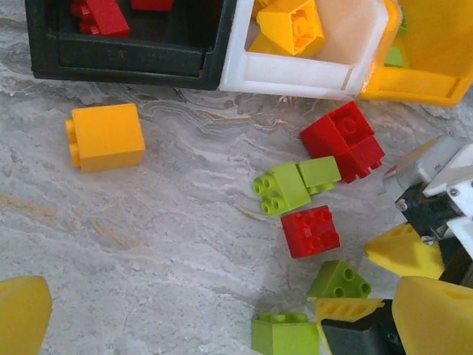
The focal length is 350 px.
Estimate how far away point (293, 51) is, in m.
0.26
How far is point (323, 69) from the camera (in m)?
0.27
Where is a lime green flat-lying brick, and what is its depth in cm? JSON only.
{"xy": [284, 337], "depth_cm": 20.5}
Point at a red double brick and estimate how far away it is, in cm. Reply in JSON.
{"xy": [344, 139], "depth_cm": 26.6}
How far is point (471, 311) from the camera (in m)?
0.07
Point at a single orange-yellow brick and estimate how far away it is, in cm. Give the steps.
Location: (107, 136)
Endpoints: (69, 142), (142, 131)
Size in pixels = sqrt((142 - 69)^2 + (142 - 131)^2) = 74 px
True size ≈ 4.6 cm
Distance = focal length * true size / size in pixels = 350 * 4.6 / 74 = 21.8 cm
